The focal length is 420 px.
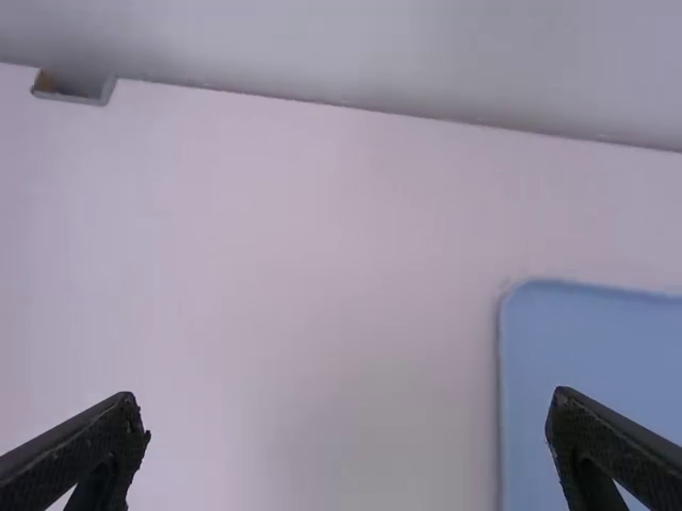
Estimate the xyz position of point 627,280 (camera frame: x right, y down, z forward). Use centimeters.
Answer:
(21.6, 1.5, 31.4)

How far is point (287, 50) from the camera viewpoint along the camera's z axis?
13.30 inches

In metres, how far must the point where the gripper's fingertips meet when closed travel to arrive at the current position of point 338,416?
0.184

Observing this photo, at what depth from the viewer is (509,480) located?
256 millimetres

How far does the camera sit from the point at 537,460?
10.34 inches

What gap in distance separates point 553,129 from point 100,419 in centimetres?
41.4

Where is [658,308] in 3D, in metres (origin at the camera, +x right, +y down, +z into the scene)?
(0.234, 0.035, 0.306)

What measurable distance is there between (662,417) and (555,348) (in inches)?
3.15

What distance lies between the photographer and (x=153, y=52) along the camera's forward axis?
0.354 m

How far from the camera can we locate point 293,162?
1.099 ft

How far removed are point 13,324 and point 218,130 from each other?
0.659ft

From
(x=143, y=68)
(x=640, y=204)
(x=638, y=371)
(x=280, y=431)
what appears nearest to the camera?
(x=280, y=431)

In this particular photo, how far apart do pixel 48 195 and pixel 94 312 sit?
10.3 centimetres

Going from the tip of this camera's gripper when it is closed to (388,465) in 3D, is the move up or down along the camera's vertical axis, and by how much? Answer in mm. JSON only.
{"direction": "down", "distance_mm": 93}

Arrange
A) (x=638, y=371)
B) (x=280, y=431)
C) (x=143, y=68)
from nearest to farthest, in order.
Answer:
(x=280, y=431) < (x=638, y=371) < (x=143, y=68)

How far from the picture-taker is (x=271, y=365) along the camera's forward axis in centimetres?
27.6

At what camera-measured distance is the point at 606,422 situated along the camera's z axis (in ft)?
0.243

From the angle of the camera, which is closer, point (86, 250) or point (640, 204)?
point (86, 250)

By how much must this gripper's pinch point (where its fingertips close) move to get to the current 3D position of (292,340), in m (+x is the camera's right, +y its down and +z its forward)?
(-0.034, 0.019, 0.188)

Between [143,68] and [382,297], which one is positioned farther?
[143,68]

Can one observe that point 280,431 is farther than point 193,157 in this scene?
No

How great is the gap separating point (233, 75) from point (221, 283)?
0.194 meters

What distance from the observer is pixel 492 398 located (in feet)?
0.909

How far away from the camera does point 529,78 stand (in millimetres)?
335

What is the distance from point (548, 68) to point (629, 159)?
0.112 m

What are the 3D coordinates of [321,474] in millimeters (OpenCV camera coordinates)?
(-13, 131, 254)

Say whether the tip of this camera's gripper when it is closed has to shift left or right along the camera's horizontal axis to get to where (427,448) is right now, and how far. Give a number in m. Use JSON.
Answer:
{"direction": "right", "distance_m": 0.053}
